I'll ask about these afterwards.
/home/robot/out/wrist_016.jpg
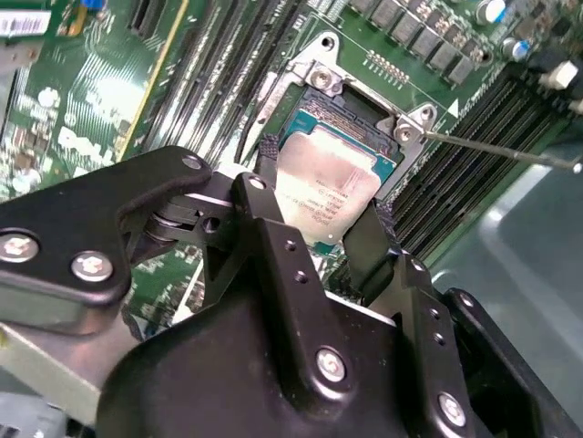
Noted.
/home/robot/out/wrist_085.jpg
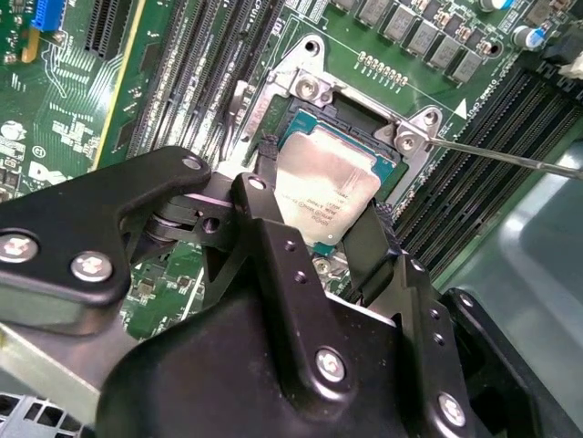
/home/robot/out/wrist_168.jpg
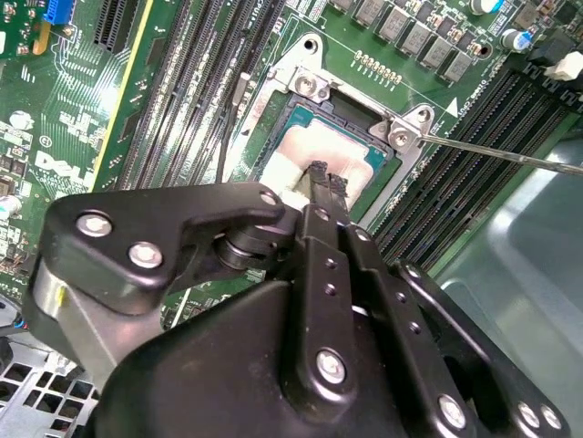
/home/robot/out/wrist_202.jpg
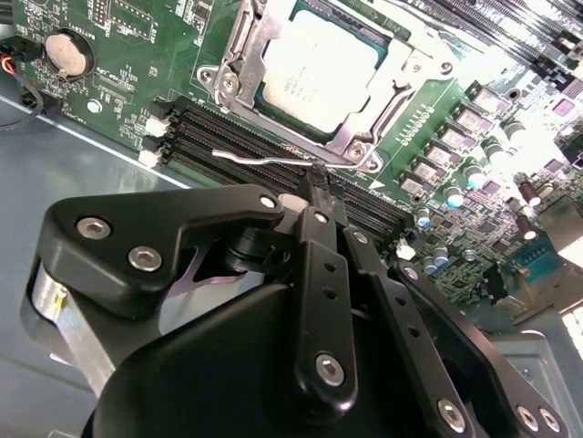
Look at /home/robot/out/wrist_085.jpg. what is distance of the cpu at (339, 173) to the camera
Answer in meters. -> 0.144 m
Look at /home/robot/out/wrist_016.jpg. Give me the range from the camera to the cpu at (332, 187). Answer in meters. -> 0.146 m
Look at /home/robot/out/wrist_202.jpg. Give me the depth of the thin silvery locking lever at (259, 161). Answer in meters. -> 0.197 m
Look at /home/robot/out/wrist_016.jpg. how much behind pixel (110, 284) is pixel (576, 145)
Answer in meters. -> 0.106 m
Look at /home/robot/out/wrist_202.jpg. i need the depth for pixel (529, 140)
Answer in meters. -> 0.166 m
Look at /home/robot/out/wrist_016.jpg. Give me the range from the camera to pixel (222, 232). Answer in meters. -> 0.107 m
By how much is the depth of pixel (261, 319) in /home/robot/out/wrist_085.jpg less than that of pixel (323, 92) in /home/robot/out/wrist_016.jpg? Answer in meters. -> 0.085 m
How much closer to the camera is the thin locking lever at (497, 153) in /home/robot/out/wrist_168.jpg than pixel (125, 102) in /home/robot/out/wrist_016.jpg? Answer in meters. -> 0.047 m
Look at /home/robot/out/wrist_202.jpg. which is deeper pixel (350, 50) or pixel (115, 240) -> pixel (350, 50)
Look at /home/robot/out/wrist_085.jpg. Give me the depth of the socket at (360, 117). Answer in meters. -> 0.147 m
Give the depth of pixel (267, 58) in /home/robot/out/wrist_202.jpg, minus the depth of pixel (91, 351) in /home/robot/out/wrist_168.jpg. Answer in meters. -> 0.094 m
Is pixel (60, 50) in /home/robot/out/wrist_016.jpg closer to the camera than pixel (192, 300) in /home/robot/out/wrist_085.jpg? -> yes
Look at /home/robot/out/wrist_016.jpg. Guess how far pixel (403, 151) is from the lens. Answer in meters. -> 0.173 m
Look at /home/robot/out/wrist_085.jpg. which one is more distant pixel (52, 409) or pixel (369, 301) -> pixel (52, 409)
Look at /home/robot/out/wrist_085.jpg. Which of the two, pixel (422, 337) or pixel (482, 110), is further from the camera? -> pixel (482, 110)
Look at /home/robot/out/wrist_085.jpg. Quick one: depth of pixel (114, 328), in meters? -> 0.064 m
